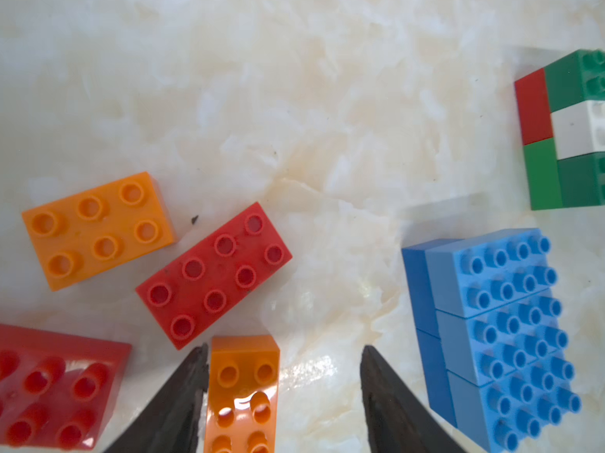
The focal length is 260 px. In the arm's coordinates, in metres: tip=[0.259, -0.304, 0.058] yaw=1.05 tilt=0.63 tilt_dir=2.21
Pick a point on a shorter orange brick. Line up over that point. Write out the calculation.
Shorter orange brick: at (97, 230)
Going straight down, the gripper lands at: (261, 324)
Error right in the picture ~ -0.071 m
Error up in the picture ~ 0.046 m
Picture right, in the arm's axes = (cos(yaw), sin(yaw)) = (cos(1.05), sin(1.05)) = (0.498, 0.867)
Picture up, in the arm's axes = (-sin(yaw), cos(yaw)) = (-0.867, 0.498)
Move = error right * picture right + error up * picture up = -0.071 * (0.498, 0.867) + 0.046 * (-0.867, 0.498) = (-0.075, -0.039) m
New position = tip + move = (0.259, -0.304) + (-0.075, -0.039) = (0.184, -0.343) m
Distance to move = sqrt((-0.075)**2 + (-0.039)**2) = 0.085 m
Lined up to begin with (within 0.02 m)? 0.085 >= 0.02, so no
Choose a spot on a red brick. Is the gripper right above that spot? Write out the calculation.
Red brick: at (214, 275)
Going straight down, the gripper lands at: (261, 324)
Error right in the picture ~ -0.025 m
Error up in the picture ~ 0.027 m
Picture right, in the arm's axes = (cos(yaw), sin(yaw)) = (cos(1.05), sin(1.05)) = (0.498, 0.867)
Picture up, in the arm's axes = (-sin(yaw), cos(yaw)) = (-0.867, 0.498)
Move = error right * picture right + error up * picture up = -0.025 * (0.498, 0.867) + 0.027 * (-0.867, 0.498) = (-0.036, -0.008) m
New position = tip + move = (0.259, -0.304) + (-0.036, -0.008) = (0.223, -0.312) m
Distance to move = sqrt((-0.036)**2 + (-0.008)**2) = 0.037 m
Lined up (within 0.02 m)? 0.037 >= 0.02, so no
